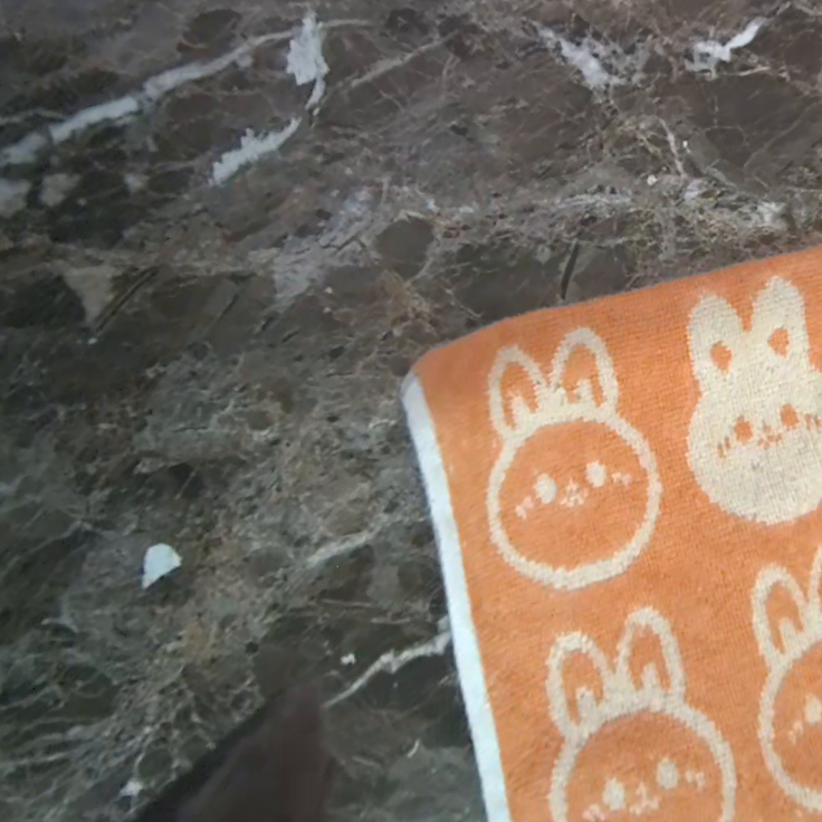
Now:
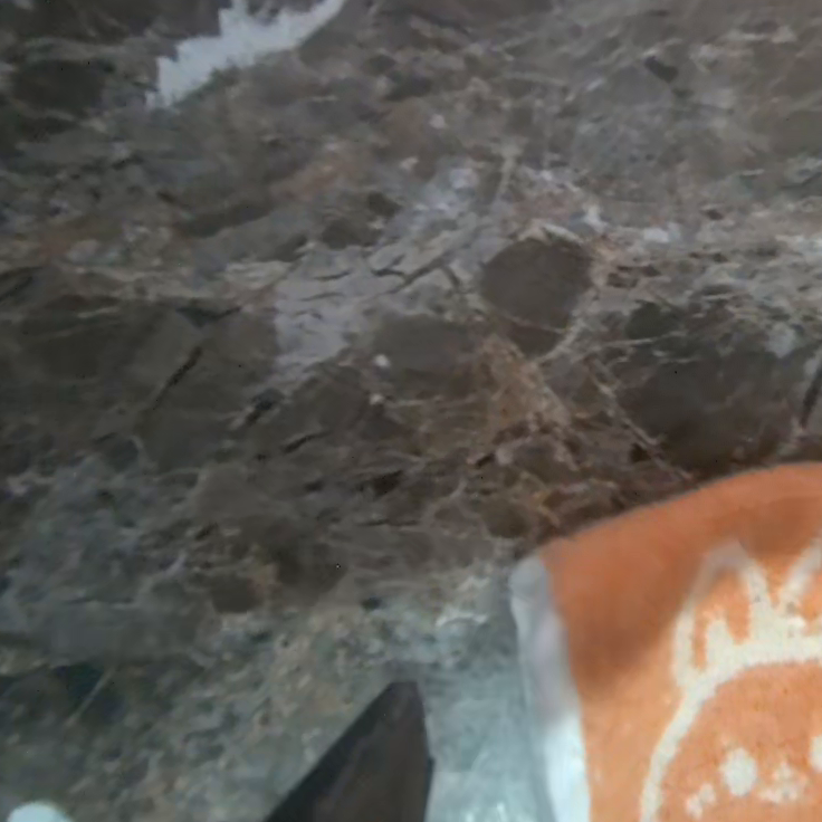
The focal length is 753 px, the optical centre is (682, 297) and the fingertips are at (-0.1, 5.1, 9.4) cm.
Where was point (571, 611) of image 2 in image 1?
[430, 398]
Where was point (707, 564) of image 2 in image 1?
[501, 360]
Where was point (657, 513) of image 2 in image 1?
[469, 337]
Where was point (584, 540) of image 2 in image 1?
[430, 356]
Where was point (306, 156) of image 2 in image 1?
[284, 197]
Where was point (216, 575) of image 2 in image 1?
[249, 410]
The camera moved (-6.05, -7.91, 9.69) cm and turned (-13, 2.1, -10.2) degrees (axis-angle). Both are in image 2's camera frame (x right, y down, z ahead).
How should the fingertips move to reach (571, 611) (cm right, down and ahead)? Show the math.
Match in image 1: (430, 398)
Lens distortion: small
With the camera's turn undone = (430, 398) rotated by (13, -2.1, 10.2) degrees = (400, 178)
Parallax in y = 178 − 611 = -433 px
Pixels from centre = 178 − 297 = -119 px
Depth = (focal length × move down − pixels from centre × move ahead) ÷ parallax = (753 × (-7.91) − (-119) × 9.69) ÷ (-433) = (-5956.23 − (-1153.11)) ÷ (-433) = -4803.12 ÷ (-433) = 11.1 cm
Right of the camera ≈ -1.6 cm
Down from the camera ≈ 4.3 cm
From the fingertips = (right, down, depth) − fingertips = (-1.6, 4.3, 11.1) − (-0.1, 5.1, 9.4) = (-1.5, -0.8, 1.7) cm
If I closed now, would that point be between the fingertips? no
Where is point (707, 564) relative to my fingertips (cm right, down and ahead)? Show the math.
Match in image 1: (501, 360)
Lens distortion: small
With the camera's turn undone = (501, 360) rotated by (13, -2.1, 10.2) degrees = (476, 152)
Parallax in y = 152 − 564 = -412 px
Pixels from centre = 152 − 297 = -145 px
Depth = (focal length × move down − pixels from centre × move ahead) ÷ parallax = (753 × (-7.91) − (-145) × 9.69) ÷ (-412) = (-5956.23 − (-1405.05)) ÷ (-412) = -4551.18 ÷ (-412) = 11.0 cm
Right of the camera ≈ 0.4 cm
Down from the camera ≈ 3.6 cm
From the fingertips = (right, down, depth) − fingertips = (0.4, 3.6, 11.0) − (-0.1, 5.1, 9.4) = (0.5, -1.5, 1.6) cm
If I closed now, would that point be between the fingertips? no
